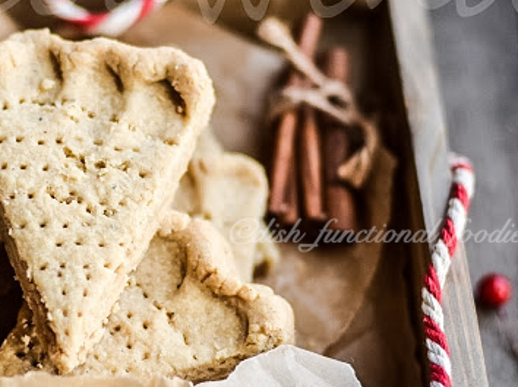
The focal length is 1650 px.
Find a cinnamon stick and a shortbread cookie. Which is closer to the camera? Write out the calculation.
Cinnamon stick: at (288, 138), depth ≈ 52.8 cm
Shortbread cookie: at (75, 162), depth ≈ 46.1 cm
Depths: 46.1 < 52.8
Closer: shortbread cookie
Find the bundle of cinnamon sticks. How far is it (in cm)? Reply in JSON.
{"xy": [310, 151], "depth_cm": 52.4}
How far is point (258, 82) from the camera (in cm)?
54.6
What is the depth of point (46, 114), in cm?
47.1
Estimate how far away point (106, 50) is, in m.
0.482
